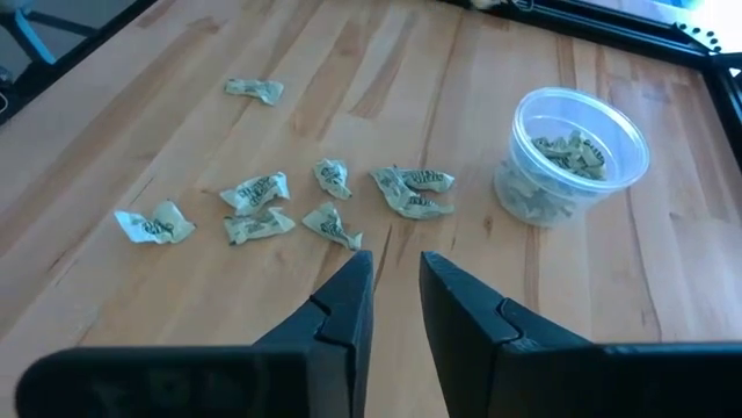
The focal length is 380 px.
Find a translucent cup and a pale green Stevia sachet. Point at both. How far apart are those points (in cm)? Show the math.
Translucent cup: at (547, 196), depth ≈ 30.0 cm
Pale green Stevia sachet: at (164, 230), depth ≈ 29.0 cm
Gap in the image plane ≈ 30.2 cm
Depth gap = 30.0 − 29.0 = 1.0 cm
Total distance = √(gap in the image plane² + depth gap²) = √(30.2² + 1.0²) = 30.2 cm
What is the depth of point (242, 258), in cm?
29.2
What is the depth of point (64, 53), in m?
0.40
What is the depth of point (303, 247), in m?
0.30
